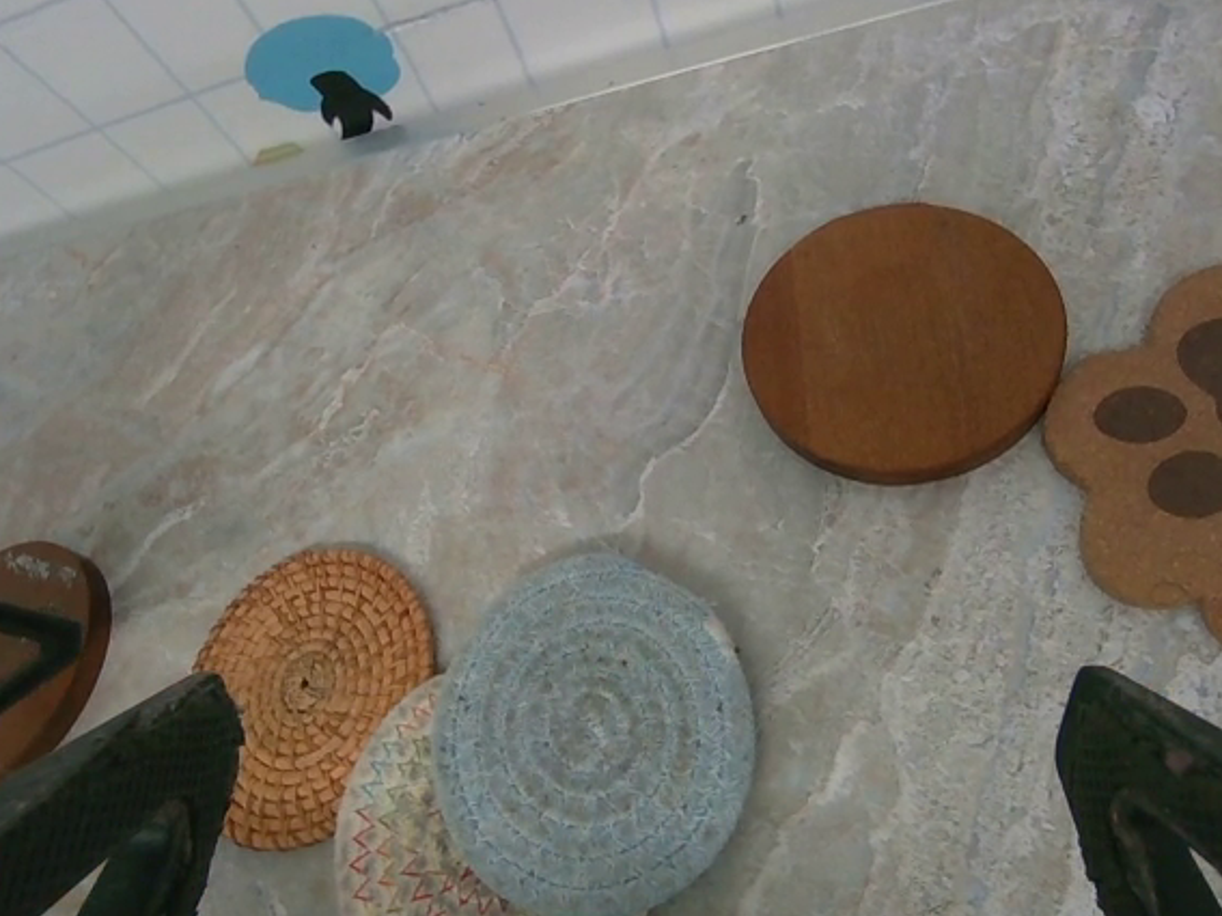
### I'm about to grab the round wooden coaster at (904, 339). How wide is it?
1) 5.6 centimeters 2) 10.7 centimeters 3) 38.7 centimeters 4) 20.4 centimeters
2)

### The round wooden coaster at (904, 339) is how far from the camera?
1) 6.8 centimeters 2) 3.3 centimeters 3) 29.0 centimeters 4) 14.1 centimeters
3)

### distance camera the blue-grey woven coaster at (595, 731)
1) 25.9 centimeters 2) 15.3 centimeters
1)

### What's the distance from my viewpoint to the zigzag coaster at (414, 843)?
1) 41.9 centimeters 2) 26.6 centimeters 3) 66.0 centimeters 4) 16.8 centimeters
2)

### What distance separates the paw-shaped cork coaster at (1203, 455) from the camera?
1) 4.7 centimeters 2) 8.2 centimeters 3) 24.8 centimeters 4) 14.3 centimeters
3)

